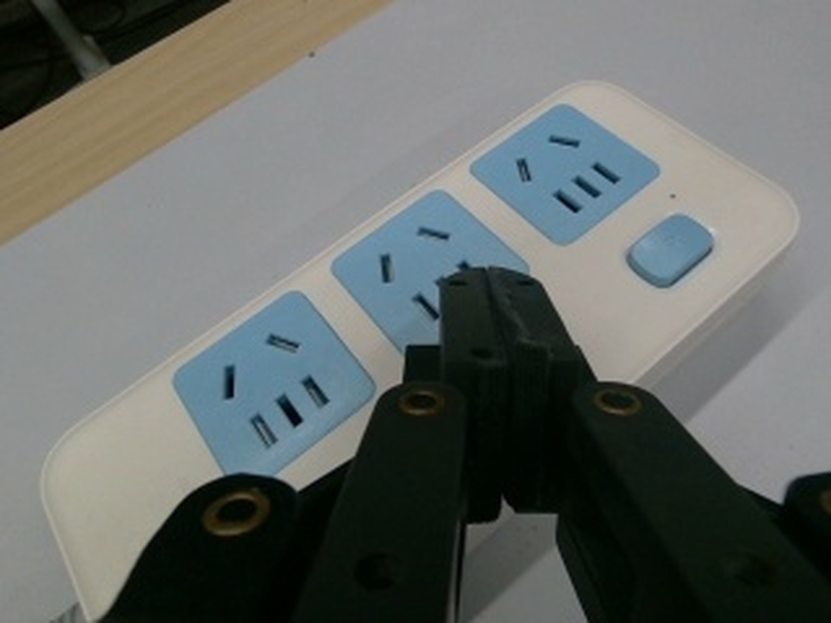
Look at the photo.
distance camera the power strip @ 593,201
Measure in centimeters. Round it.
13
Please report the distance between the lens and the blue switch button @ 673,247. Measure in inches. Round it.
5
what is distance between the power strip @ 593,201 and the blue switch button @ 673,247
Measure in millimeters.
22
